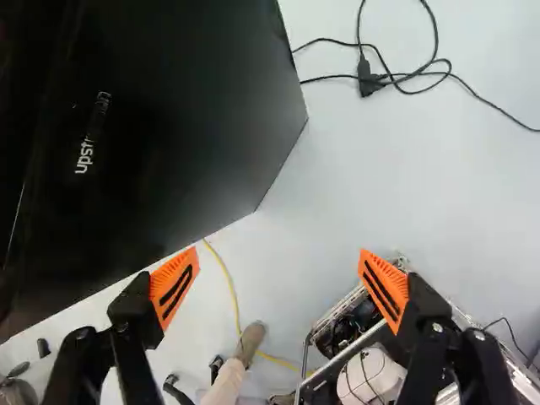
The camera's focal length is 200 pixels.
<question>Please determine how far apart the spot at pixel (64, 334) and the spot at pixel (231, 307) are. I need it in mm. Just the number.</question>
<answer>1371</answer>
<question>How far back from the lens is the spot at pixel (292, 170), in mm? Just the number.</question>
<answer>855</answer>
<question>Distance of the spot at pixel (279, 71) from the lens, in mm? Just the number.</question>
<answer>388</answer>
